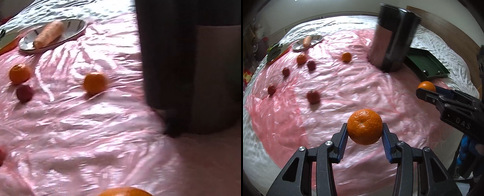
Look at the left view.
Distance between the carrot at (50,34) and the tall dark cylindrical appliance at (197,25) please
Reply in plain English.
My estimate is 44.6 cm.
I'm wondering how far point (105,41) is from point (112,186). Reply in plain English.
Approximately 34.7 cm.
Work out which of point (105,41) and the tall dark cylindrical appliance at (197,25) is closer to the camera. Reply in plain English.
Looks like the tall dark cylindrical appliance at (197,25).
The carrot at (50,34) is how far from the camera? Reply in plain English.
54.7 cm, roughly.
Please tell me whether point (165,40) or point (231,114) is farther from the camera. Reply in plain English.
Point (231,114) is further away.
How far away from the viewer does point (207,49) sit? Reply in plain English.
20.4 cm.
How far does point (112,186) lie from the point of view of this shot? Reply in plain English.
Maybe 20.3 cm.
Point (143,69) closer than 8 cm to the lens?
No
